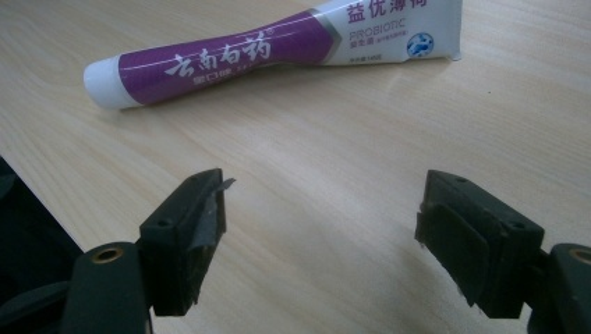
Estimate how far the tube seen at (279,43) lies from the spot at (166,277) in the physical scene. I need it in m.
0.114
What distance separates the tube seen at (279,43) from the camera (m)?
0.142
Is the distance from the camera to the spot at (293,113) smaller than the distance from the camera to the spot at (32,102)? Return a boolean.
True
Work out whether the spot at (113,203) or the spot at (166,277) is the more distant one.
spot at (113,203)
